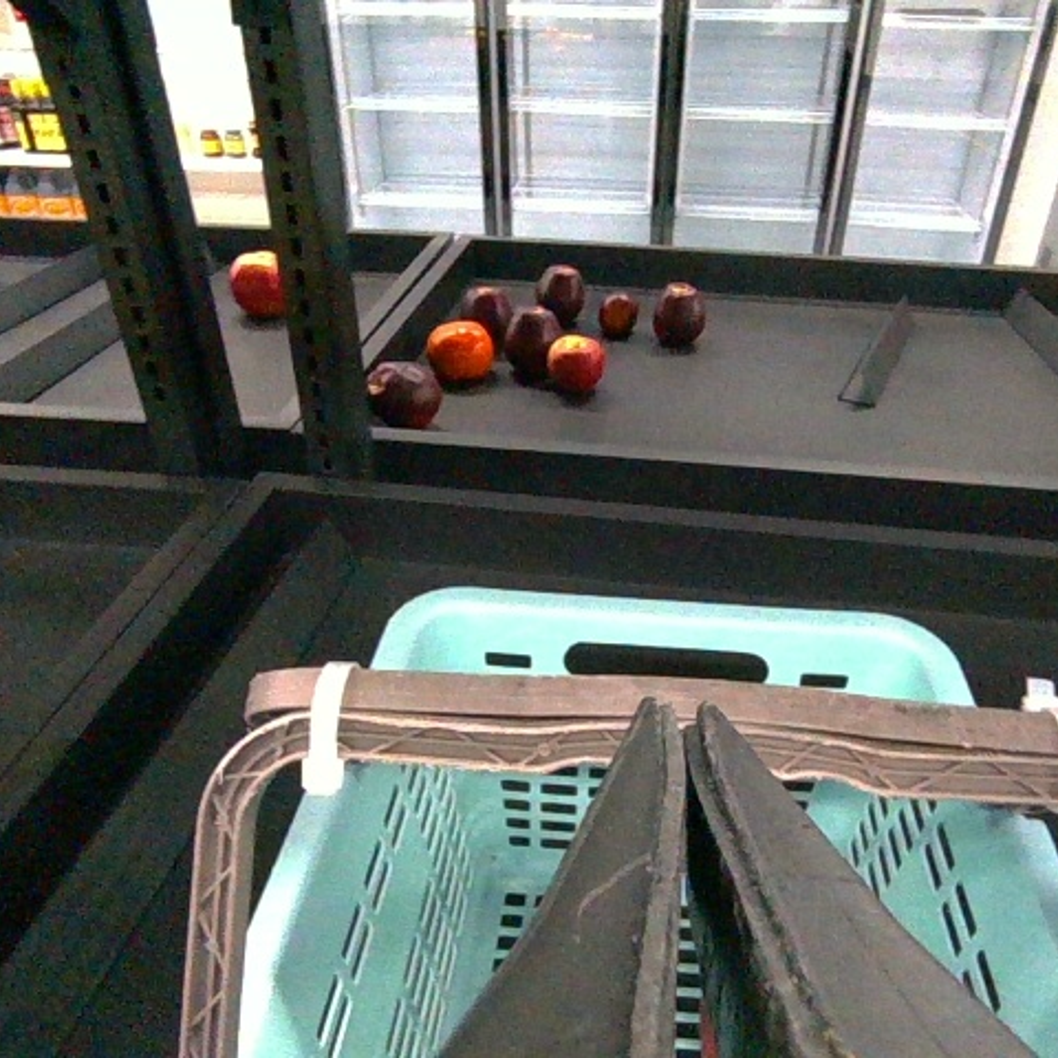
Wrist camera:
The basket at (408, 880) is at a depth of forty-one centimetres.
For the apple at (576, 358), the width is seven centimetres.
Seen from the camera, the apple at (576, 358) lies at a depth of one hundred fourteen centimetres.
